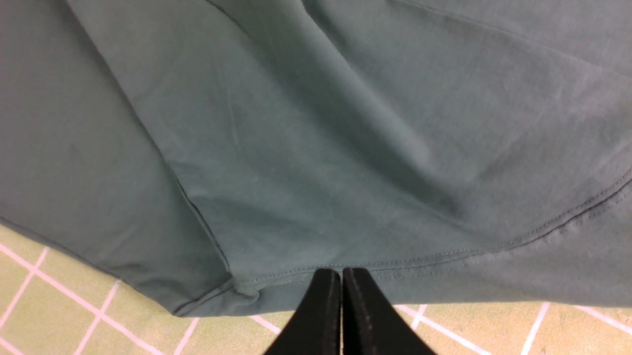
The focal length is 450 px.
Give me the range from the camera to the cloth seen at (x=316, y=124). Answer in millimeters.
243
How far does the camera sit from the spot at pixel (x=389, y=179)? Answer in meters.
0.230
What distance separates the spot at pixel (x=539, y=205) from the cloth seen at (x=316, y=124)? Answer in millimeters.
120
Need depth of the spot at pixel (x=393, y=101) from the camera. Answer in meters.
0.240
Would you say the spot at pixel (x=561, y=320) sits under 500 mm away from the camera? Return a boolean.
True
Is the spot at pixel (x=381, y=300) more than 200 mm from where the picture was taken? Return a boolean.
False
